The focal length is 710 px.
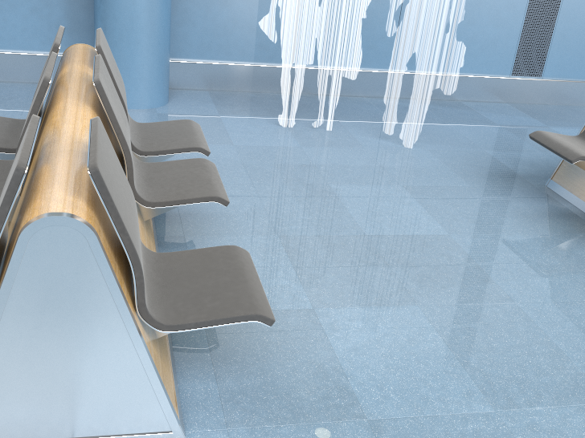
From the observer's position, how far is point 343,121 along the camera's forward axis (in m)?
5.91

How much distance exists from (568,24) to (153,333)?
236 inches

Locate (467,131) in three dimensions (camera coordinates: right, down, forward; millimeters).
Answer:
(1454, -724, 6003)

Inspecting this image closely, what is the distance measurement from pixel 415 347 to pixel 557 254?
1408 mm

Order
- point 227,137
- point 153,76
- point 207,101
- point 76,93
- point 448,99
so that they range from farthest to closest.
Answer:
point 448,99
point 207,101
point 153,76
point 227,137
point 76,93

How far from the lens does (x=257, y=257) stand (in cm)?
350

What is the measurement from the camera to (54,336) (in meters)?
2.01

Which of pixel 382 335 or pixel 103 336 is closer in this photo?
pixel 103 336

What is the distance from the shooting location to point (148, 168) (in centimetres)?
339

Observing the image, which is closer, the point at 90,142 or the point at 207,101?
the point at 90,142

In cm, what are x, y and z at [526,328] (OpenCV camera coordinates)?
(103, 48, 315)

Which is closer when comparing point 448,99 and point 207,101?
point 207,101

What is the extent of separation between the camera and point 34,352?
2.02 meters

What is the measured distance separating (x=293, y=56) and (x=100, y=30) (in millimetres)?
1956

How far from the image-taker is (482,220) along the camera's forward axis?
4252 mm

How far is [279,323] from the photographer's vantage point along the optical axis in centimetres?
297

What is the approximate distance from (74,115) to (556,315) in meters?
2.28

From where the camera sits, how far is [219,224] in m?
3.81

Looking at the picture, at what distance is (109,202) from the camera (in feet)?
6.46

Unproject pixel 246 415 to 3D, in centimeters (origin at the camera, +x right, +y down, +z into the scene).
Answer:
(-16, 67, 241)

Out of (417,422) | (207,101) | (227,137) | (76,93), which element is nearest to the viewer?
(417,422)

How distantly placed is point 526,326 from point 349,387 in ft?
3.27

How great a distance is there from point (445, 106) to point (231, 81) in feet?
6.62
